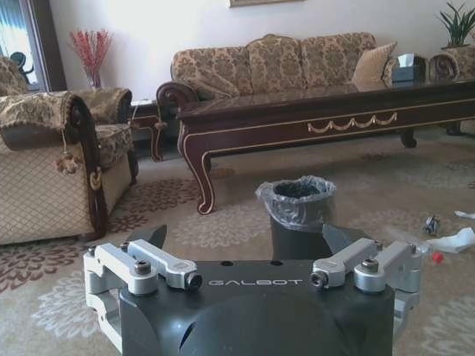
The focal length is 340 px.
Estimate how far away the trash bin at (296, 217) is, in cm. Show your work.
Real size ≈ 19.8 cm
Edge pixels: (270, 218), (334, 217)
Size in the image = sqrt((334 - 270)^2 + (218 - 217)^2) = 64 px
Distance from the camera = focal length * real size / size in the image = 340 * 19.8 / 64 = 105.2 cm
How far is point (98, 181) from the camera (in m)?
1.525
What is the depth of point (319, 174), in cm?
210.4
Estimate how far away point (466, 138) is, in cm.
254.8
